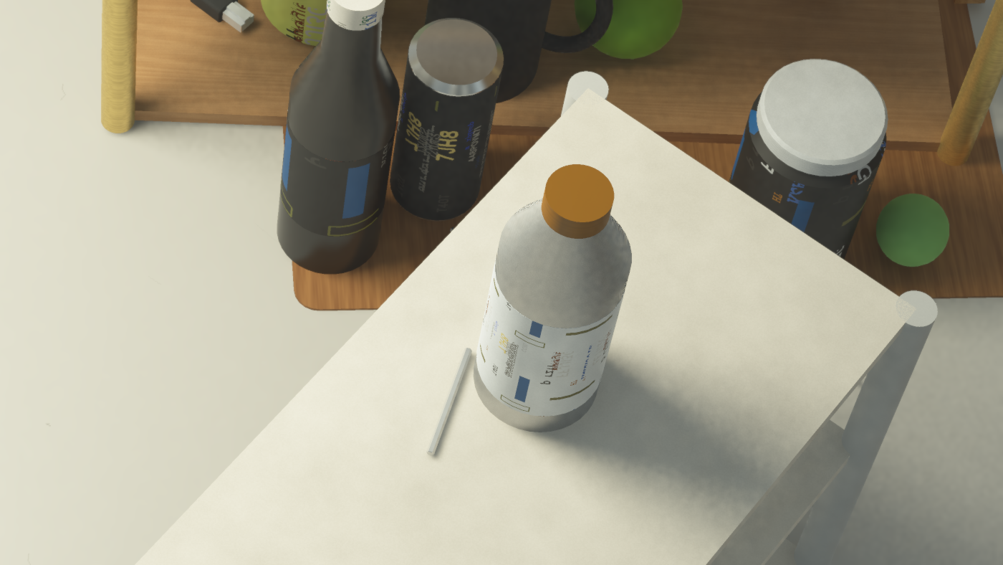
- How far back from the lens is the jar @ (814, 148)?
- Along the camera's viewing axis, the jar @ (814, 148) is 1.75 m out.
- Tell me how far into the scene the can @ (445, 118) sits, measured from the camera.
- The distance from the camera to the can @ (445, 118) is 1.77 m.
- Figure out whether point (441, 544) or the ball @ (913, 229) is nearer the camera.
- Of the ball @ (913, 229) and point (441, 544), the shallower in depth is point (441, 544).
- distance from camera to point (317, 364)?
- Judging by eye, point (317, 364) is 1.80 m from the camera.
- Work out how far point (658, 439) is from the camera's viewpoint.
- Point (658, 439) sits 1.48 m from the camera.
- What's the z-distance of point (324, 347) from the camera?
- The distance between the lens and point (324, 347) is 1.81 m.
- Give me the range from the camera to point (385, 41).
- Along the camera's viewing axis, point (385, 41) is 1.91 m out.
